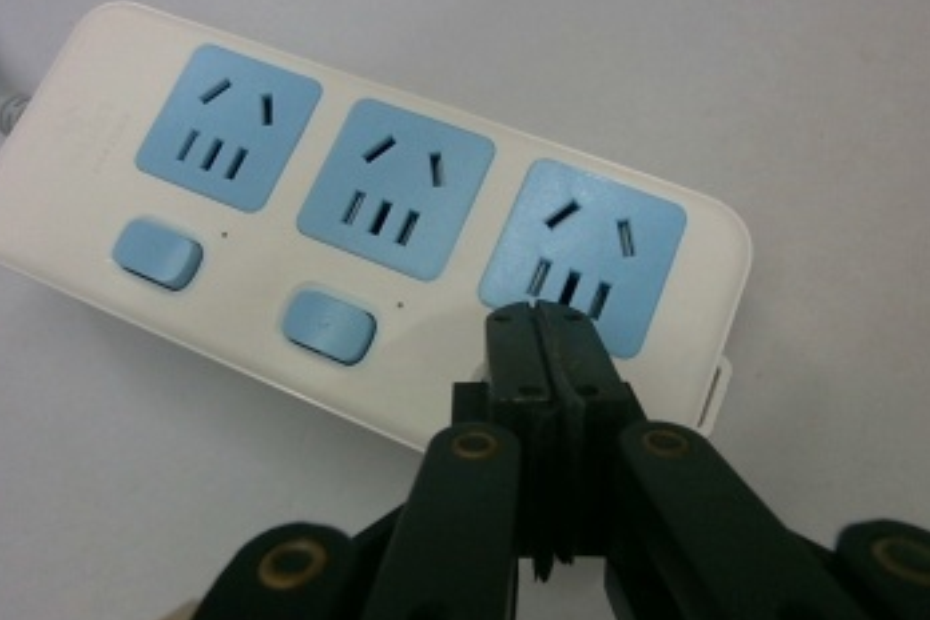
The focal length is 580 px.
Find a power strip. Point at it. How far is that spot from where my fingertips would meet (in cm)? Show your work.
Where the fingertips would meet: at (536, 348), depth ~ 11.4 cm
Power strip: at (303, 220), depth ~ 12.4 cm
Ahead = object depth - fingertip depth = 12.4 - 11.4 = 1.0 cm
Right of the fingertips ~ -4.9 cm
Down from the fingertips ~ -2.7 cm
Distance = sqrt(ahead**2 + right**2 + down**2) = sqrt(1.0**2 + (-4.9)**2 + (-2.7)**2) = 5.7 cm
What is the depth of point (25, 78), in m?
0.173
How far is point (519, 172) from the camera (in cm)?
12.4
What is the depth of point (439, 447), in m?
0.072
